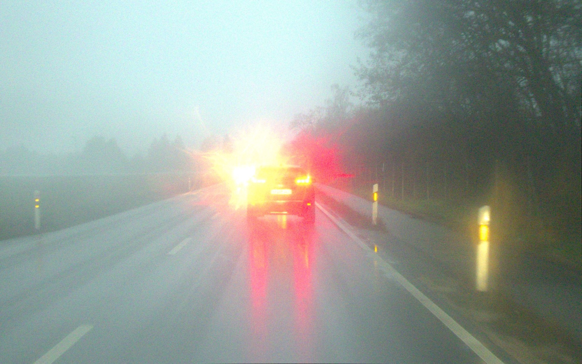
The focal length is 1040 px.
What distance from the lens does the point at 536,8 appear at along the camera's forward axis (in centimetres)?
2180

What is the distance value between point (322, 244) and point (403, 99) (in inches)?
412

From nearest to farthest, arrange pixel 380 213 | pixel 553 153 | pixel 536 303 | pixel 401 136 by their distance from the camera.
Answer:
pixel 536 303 < pixel 380 213 < pixel 553 153 < pixel 401 136

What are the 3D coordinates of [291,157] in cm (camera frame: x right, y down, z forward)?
(5, -50, 2555)

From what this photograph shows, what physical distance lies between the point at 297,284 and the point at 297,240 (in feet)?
3.56

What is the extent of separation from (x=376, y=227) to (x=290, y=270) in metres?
2.91

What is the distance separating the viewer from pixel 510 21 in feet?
81.9

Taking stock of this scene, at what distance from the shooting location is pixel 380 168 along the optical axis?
1062 inches

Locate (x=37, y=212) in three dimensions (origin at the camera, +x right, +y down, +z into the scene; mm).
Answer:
(-6579, 886, 27116)

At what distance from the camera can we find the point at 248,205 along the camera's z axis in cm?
2553

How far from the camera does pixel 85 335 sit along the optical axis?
9.28 m

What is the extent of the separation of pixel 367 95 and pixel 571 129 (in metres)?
16.7

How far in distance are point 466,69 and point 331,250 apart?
6.06 meters

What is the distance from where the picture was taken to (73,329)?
9125mm

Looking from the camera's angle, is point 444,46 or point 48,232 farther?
point 444,46

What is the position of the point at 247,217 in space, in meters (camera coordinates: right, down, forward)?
(-1.02, 0.95, 25.39)

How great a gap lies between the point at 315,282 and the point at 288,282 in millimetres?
687

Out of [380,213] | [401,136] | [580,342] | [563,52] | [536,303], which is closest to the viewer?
[580,342]

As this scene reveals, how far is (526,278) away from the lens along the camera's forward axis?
41.8 ft

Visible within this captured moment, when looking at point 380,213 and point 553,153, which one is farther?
point 553,153

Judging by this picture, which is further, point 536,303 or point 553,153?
point 553,153

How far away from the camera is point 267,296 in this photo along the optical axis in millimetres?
25537

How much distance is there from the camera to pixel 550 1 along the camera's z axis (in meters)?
21.3
